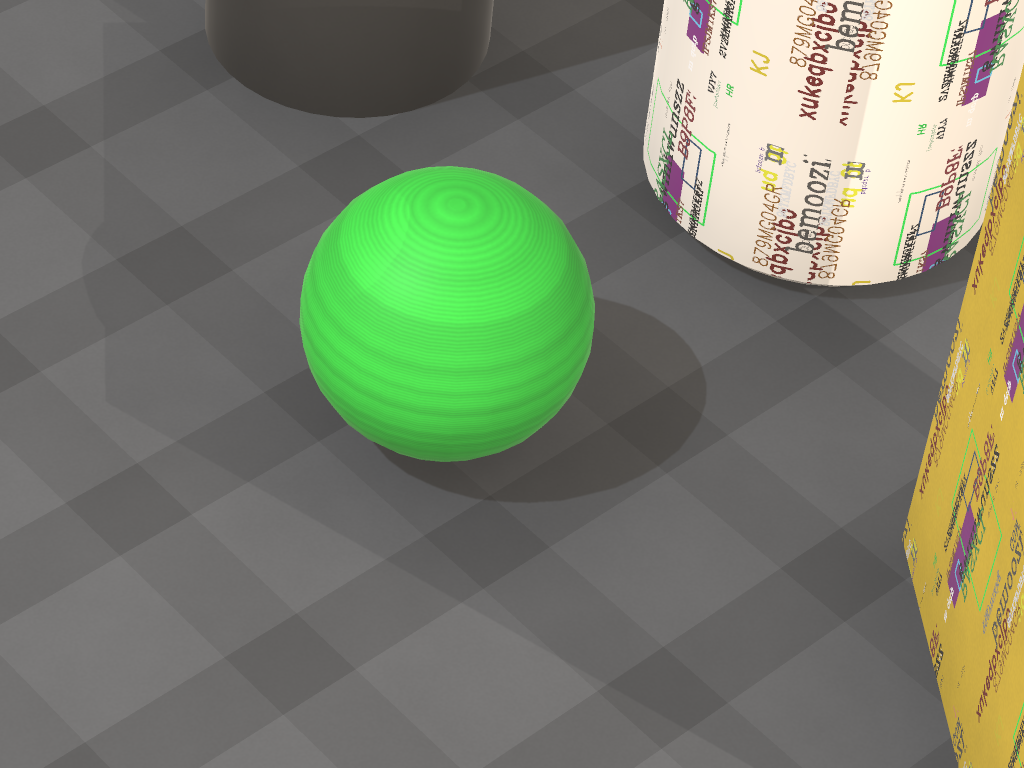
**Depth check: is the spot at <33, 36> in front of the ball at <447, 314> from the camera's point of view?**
No.

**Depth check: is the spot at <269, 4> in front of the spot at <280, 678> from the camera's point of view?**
No.

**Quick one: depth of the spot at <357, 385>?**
0.674 m.

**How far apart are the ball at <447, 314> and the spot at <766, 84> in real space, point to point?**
0.107 m.

